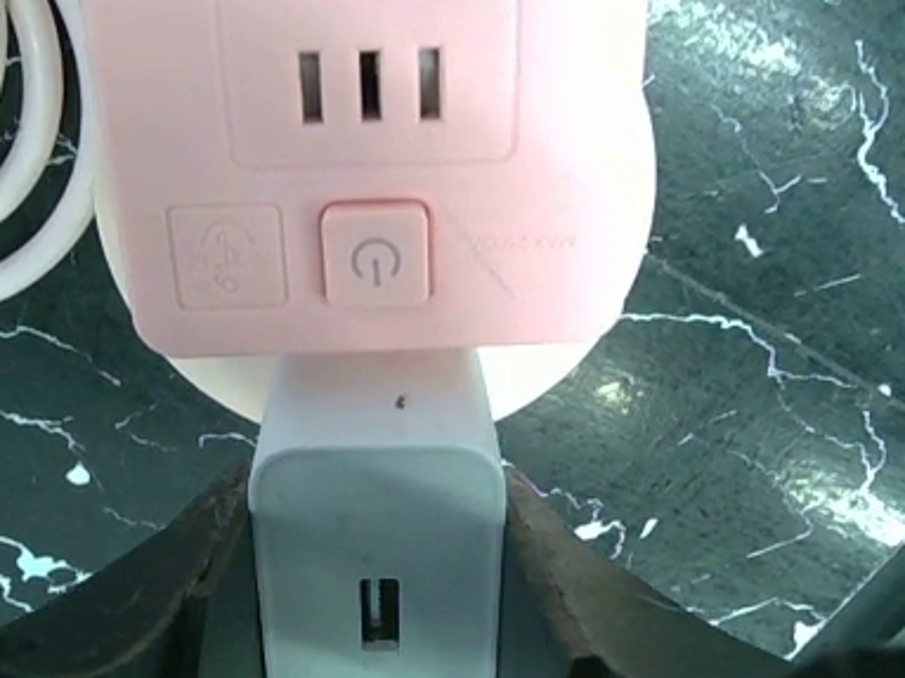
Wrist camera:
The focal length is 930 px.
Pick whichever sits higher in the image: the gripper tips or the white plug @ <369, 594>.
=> the gripper tips
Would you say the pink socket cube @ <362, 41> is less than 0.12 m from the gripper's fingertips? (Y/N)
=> Y
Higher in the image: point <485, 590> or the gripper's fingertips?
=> the gripper's fingertips
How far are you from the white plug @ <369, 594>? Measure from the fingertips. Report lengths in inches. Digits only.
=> 1.3
